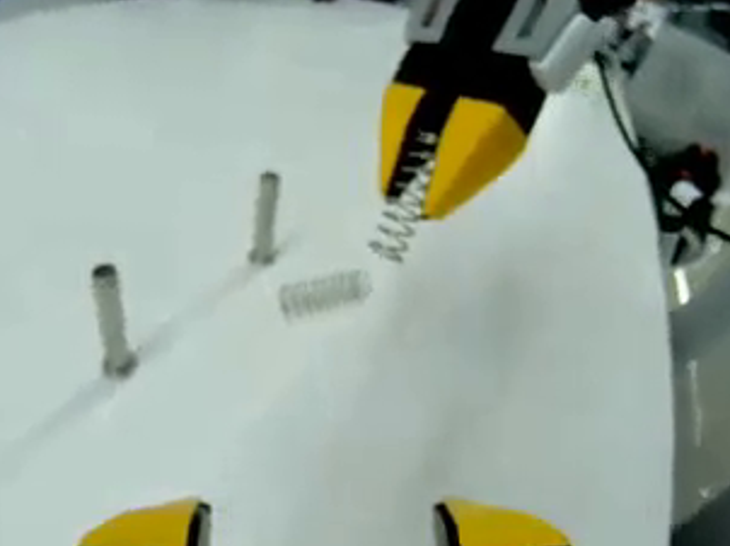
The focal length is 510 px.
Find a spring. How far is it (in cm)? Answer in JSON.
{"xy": [334, 291], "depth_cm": 29.9}
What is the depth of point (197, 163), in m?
0.407
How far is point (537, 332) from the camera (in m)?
0.297
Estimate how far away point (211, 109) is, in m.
0.509
